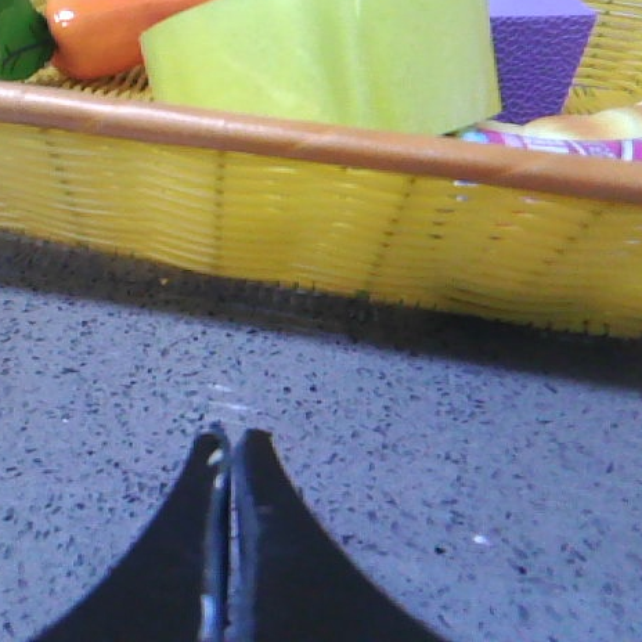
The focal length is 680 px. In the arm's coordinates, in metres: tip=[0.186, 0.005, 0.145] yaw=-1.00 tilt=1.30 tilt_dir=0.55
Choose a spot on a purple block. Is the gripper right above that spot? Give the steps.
Purple block: at (543, 25)
Where the gripper would land: (222, 611)
Gap right in the picture ~ 0.132 m
Gap up in the picture ~ 0.213 m
Picture right, in the arm's axes = (cos(yaw), sin(yaw)) = (cos(-1.00), sin(-1.00)) = (0.540, -0.841)
Picture up, in the arm's axes = (-sin(yaw), cos(yaw)) = (0.841, 0.540)
Move = gap right * picture right + gap up * picture up = 0.132 * (0.540, -0.841) + 0.213 * (0.841, 0.540) = (0.250, 0.004) m
Target = tip + move = (0.186, 0.005) + (0.250, 0.004) = (0.436, 0.009) m
Length of the move = sqrt(0.250**2 + 0.004**2) = 0.250 m
Lined up (within 0.02 m)? 0.250 >= 0.02, so no
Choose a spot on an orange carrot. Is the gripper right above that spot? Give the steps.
Orange carrot: at (100, 18)
Where the gripper would land: (222, 611)
Gap right in the picture ~ -0.054 m
Gap up in the picture ~ 0.249 m
Picture right, in the arm's axes = (cos(yaw), sin(yaw)) = (cos(-1.00), sin(-1.00)) = (0.540, -0.841)
Picture up, in the arm's axes = (-sin(yaw), cos(yaw)) = (0.841, 0.540)
Move = gap right * picture right + gap up * picture up = -0.054 * (0.540, -0.841) + 0.249 * (0.841, 0.540) = (0.180, 0.180) m
Target = tip + move = (0.186, 0.005) + (0.180, 0.180) = (0.366, 0.185) m
Length of the move = sqrt(0.180**2 + 0.180**2) = 0.255 m
Lined up (within 0.02 m)? 0.255 >= 0.02, so no
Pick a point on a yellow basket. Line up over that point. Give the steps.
Yellow basket: at (508, 234)
Where the gripper would land: (222, 611)
Gap right in the picture ~ 0.071 m
Gap up in the picture ~ 0.071 m
Picture right, in the arm's axes = (cos(yaw), sin(yaw)) = (cos(-1.00), sin(-1.00)) = (0.540, -0.841)
Picture up, in the arm's axes = (-sin(yaw), cos(yaw)) = (0.841, 0.540)
Move = gap right * picture right + gap up * picture up = 0.071 * (0.540, -0.841) + 0.071 * (0.841, 0.540) = (0.098, -0.021) m
Target = tip + move = (0.186, 0.005) + (0.098, -0.021) = (0.284, -0.016) m
Length of the move = sqrt(0.098**2 + (-0.021)**2) = 0.100 m
Lined up already (within 0.02 m)? 0.100 >= 0.02, so no
